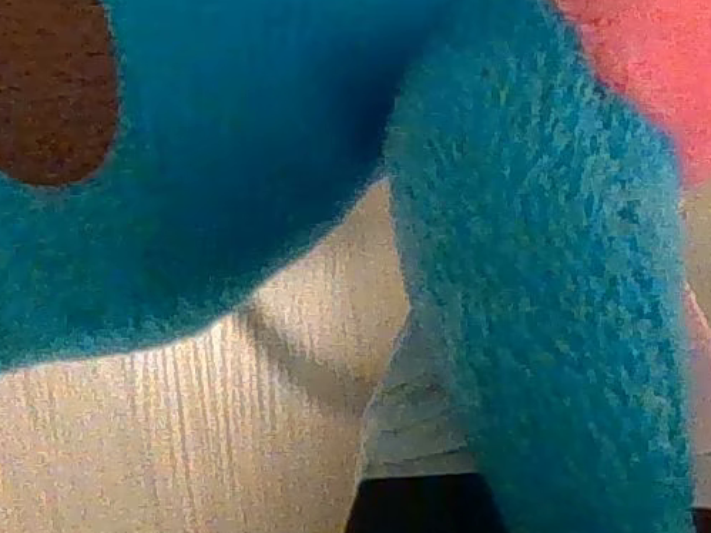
**Depth estimate for pixel (20, 475), please.**
55.4 cm

**How distant is pixel (358, 244) from pixel (345, 338)?**
7.1 cm

**Can you tell how far pixel (225, 411) is from the camera?**
57.9 cm

**how far is pixel (260, 328) from pixel (225, 411) in real life**
6.0 cm

